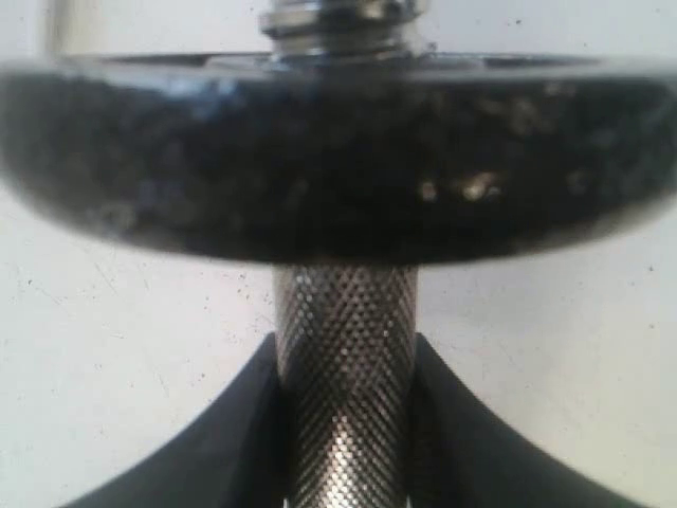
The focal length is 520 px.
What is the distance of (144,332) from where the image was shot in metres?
0.20

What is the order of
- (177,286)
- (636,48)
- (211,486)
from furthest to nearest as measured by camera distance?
(177,286), (636,48), (211,486)

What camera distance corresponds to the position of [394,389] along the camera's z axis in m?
0.09

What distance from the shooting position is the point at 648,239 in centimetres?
15.3

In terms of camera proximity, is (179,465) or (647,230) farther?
(647,230)

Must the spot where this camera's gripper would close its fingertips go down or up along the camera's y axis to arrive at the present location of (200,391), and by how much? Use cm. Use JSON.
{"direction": "down", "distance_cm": 2.6}

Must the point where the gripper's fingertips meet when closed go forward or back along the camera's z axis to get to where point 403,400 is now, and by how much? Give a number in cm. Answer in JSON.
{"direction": "back", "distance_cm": 2.8}

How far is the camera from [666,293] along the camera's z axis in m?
0.15

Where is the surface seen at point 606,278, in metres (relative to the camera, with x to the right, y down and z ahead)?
(0.080, 0.014, 0.156)

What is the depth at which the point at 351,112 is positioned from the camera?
0.247ft

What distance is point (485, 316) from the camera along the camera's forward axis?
0.17m

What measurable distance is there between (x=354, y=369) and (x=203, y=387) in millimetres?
120

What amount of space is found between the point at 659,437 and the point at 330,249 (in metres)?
0.13

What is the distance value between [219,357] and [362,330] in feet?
0.38

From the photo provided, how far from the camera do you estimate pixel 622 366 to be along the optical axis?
156 mm

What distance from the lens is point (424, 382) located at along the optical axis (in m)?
0.09

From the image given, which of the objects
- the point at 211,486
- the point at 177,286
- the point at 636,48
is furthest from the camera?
the point at 177,286

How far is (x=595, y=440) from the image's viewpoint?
158mm

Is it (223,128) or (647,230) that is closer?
(223,128)

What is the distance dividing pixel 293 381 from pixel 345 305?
17mm

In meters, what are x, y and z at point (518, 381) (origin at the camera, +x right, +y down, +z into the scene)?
(0.057, 0.047, 0.163)

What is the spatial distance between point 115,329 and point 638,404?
0.18m

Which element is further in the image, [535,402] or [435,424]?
[535,402]

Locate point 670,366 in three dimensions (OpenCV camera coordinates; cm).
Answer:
(9.7, 3.9, 15.2)

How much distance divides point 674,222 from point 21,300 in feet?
0.76

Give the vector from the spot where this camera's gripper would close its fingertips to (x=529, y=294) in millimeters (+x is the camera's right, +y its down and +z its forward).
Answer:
(58, -12, 42)

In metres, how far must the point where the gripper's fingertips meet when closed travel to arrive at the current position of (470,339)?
0.06
